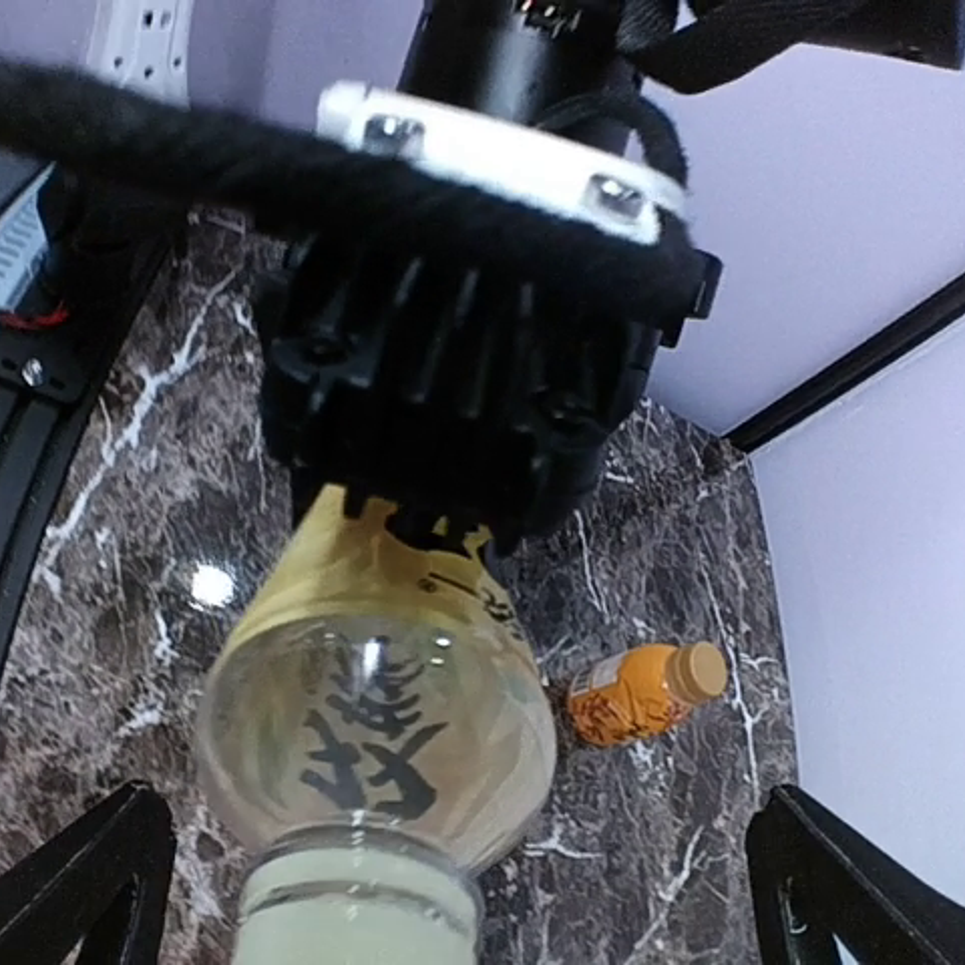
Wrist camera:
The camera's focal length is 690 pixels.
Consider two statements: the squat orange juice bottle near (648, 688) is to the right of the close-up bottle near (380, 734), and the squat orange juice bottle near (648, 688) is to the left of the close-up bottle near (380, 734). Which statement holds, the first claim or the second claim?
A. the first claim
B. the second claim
A.
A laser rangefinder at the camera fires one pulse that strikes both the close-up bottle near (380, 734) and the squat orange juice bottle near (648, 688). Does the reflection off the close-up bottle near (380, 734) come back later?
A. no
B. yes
A.
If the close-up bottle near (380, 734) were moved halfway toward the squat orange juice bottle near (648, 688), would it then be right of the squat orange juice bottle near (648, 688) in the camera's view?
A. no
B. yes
A.
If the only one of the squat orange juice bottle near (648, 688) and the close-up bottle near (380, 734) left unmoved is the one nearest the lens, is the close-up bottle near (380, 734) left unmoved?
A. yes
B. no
A.
